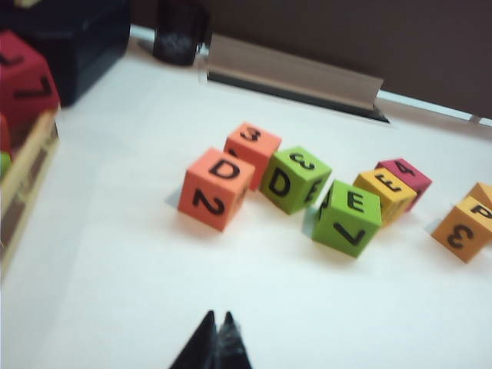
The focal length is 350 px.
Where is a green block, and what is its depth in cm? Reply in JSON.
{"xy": [296, 176], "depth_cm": 35.7}
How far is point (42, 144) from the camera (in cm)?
29.5
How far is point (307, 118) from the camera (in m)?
0.605
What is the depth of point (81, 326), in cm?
22.6
